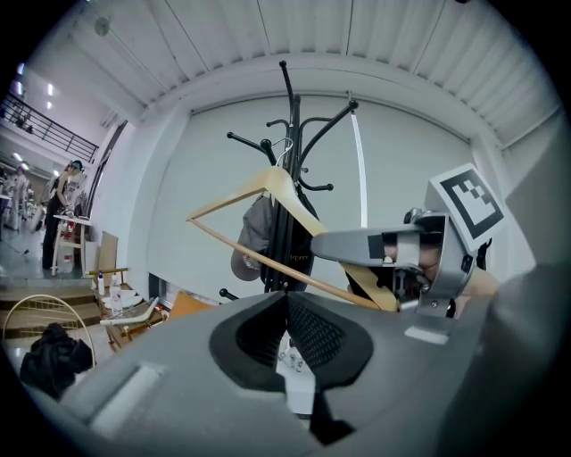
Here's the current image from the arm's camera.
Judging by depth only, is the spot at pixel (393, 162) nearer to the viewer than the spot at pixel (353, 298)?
nope

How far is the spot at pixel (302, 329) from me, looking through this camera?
8.1 cm

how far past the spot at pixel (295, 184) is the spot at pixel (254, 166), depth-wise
57.0 cm

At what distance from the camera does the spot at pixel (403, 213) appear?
71.6 cm

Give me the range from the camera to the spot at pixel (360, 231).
10.8 cm

